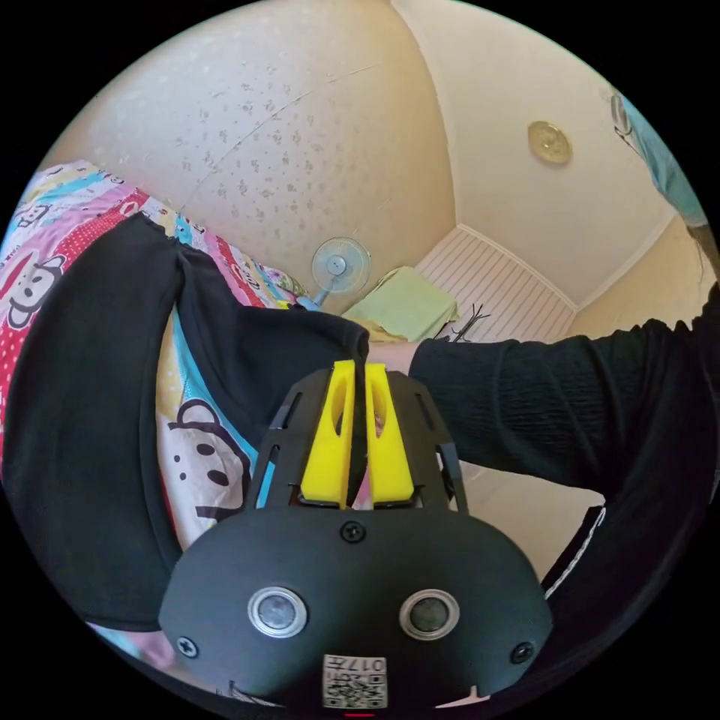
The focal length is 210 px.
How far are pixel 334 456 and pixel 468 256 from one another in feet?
8.239

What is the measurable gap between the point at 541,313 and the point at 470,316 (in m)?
0.765

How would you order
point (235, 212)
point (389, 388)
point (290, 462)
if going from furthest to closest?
point (235, 212) > point (389, 388) > point (290, 462)

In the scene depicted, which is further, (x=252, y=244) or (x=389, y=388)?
(x=252, y=244)

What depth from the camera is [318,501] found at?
2.39 inches

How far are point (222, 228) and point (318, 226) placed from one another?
611mm

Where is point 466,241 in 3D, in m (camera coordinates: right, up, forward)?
(1.152, 1.399, 1.957)

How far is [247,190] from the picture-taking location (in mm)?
779

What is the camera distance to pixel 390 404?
9.3cm

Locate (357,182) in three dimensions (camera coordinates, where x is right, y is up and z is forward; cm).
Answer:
(-3.3, 123.6, 110.0)

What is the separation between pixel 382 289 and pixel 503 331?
48.88 inches

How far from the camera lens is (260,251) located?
109.4 cm

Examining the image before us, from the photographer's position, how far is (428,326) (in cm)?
179.2

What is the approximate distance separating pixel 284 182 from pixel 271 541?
1411mm

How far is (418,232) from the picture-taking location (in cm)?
178.0

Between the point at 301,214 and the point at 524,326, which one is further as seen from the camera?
the point at 524,326

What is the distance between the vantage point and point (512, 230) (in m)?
1.486

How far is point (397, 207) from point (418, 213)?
29.3cm

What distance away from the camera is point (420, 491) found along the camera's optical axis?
0.062m

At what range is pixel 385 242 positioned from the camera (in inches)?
64.81

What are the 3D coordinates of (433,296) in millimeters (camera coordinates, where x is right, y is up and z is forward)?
(655, 661, 1849)

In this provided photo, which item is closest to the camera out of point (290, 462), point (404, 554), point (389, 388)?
point (404, 554)

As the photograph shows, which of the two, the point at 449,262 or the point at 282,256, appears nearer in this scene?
the point at 282,256
